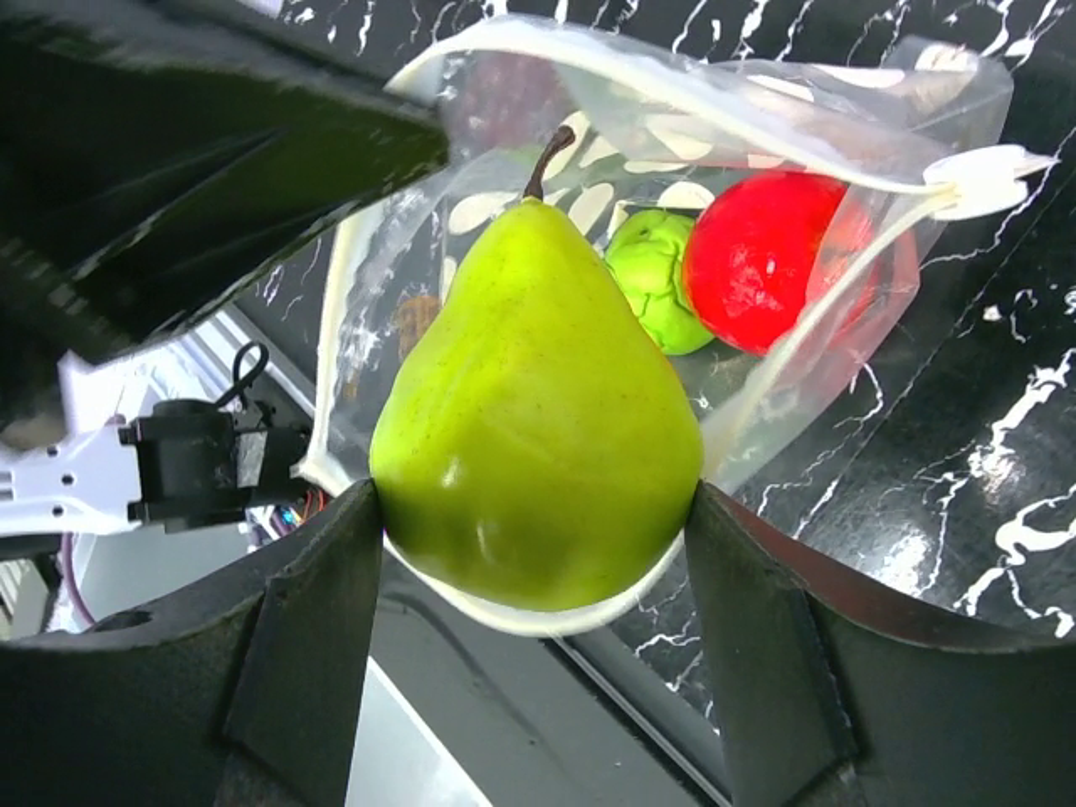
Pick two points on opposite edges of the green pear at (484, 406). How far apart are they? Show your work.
Real size ≈ 6.4 cm
Edge pixels: (371, 455), (648, 335)
Size in pixels = √((648 − 371)² + (455 − 335)²) = 302 px
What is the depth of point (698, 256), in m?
0.28
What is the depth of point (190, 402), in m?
0.45
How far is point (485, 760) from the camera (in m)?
0.45
